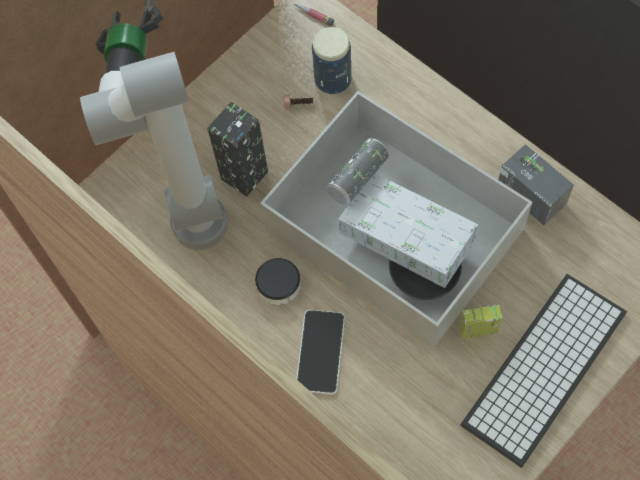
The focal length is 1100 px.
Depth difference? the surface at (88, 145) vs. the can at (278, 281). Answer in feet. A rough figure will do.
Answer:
around 1 ft
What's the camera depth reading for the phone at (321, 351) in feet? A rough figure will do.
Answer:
around 7 ft
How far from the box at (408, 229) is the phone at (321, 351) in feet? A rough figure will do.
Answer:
around 1 ft
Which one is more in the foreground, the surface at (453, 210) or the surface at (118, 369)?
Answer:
the surface at (453, 210)
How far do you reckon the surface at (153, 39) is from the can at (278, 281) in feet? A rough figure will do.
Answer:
around 2 ft
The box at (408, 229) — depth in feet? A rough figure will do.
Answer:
around 7 ft
